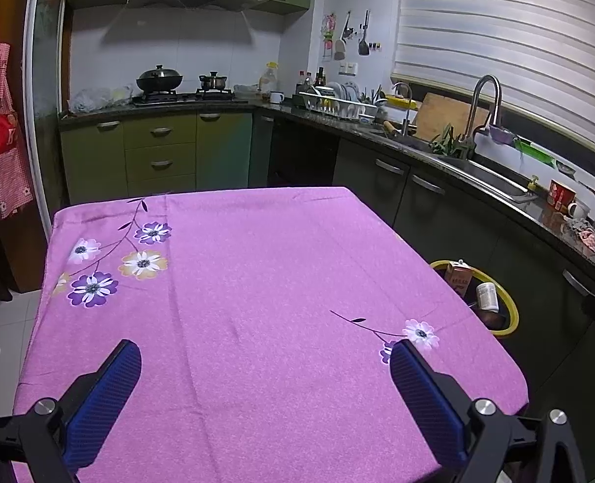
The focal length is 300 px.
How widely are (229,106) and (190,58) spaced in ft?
2.178

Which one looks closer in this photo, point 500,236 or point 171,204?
point 171,204

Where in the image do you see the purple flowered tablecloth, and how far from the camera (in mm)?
[248,282], 397 mm

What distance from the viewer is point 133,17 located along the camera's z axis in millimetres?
1517

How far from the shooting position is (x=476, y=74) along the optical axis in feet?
3.940

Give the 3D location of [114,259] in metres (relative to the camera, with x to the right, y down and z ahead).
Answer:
(-0.268, 0.024, 0.388)

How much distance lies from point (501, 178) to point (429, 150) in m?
0.357

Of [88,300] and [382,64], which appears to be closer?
[88,300]

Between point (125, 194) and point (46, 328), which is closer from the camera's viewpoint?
point (46, 328)

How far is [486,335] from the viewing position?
36.3cm

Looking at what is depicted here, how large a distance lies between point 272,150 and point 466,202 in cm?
126.0

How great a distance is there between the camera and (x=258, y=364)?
0.284 meters

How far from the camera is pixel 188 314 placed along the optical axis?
0.326 meters

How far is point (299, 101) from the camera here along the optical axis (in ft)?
6.271

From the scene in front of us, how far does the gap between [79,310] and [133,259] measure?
12.2cm

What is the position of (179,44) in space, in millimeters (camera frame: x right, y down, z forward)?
(-842, -1533, 1826)

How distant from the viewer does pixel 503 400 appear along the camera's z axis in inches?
10.45

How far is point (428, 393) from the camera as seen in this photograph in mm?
78
